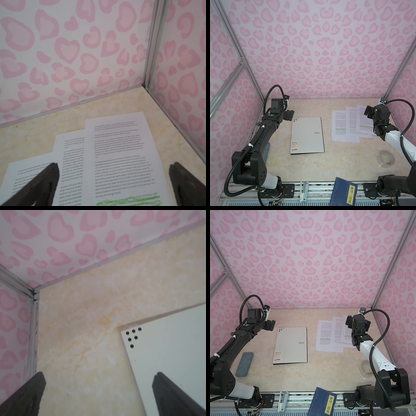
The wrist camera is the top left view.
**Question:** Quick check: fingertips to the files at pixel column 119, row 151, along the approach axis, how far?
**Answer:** 175 millimeters

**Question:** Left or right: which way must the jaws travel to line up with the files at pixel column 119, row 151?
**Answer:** Right

